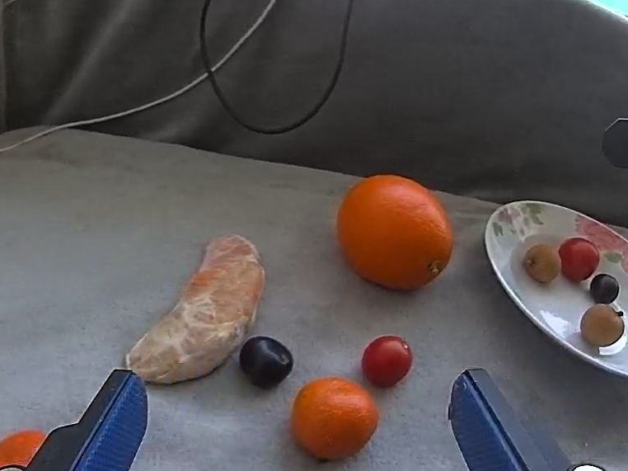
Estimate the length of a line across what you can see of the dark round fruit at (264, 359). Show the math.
Physical size ≈ 2.4 cm
Edge pixels: (246, 341), (283, 379)
Size in the image = sqrt((283 - 246)^2 + (379 - 341)^2) = 53 px
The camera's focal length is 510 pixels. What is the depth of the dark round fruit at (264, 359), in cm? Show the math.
Depth = focal length * physical size / size in the image = 510 * 2.4 / 53 = 23.1 cm
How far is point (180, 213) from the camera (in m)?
0.32
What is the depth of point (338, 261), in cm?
31.0
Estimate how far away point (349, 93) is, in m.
0.38
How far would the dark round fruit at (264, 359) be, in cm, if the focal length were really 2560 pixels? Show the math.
Depth = focal length * physical size / size in the image = 2560 * 2.4 / 53 = 115.9 cm
